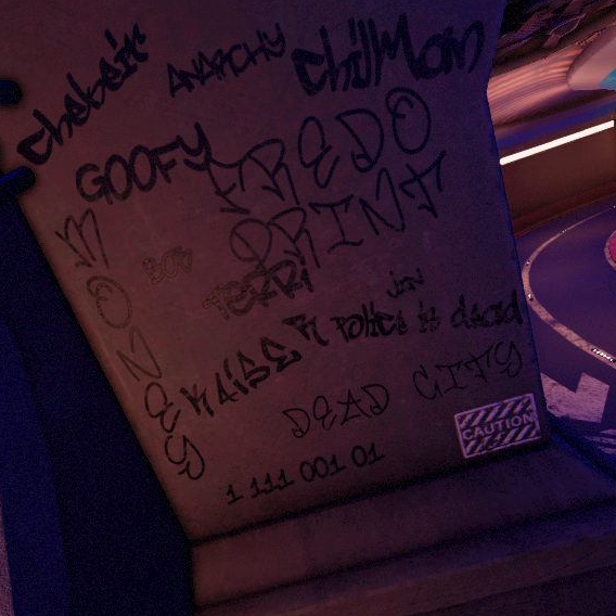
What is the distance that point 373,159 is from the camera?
336 centimetres

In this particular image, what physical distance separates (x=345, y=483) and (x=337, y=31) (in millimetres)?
4652

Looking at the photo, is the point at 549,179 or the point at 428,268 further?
the point at 549,179

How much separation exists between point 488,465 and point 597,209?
1846 inches

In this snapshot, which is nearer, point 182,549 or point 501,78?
point 182,549

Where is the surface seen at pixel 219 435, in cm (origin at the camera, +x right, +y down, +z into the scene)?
(-102, 148, 398)

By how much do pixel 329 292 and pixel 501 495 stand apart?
9.88 feet

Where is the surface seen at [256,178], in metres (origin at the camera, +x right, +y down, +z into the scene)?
(-0.50, -1.25, 3.39)

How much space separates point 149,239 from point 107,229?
0.41 metres

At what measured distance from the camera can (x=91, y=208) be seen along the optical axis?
11.3 ft

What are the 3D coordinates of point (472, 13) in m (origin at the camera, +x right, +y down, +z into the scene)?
(1.43, -2.57, 3.11)

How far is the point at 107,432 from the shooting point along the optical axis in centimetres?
357

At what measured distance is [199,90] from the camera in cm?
323

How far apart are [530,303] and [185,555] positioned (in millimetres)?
21587

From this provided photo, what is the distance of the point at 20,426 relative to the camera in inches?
96.1

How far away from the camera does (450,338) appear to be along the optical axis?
3.73 meters

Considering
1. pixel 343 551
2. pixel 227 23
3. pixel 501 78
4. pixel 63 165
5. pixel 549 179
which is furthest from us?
pixel 549 179

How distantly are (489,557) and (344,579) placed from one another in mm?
1552

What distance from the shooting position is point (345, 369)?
3809mm

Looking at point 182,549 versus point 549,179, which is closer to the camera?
point 182,549

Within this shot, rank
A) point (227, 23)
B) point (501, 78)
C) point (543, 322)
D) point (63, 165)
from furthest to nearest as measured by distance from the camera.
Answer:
point (501, 78), point (543, 322), point (63, 165), point (227, 23)

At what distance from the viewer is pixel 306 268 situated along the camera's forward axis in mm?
3574

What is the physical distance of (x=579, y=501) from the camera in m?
3.70
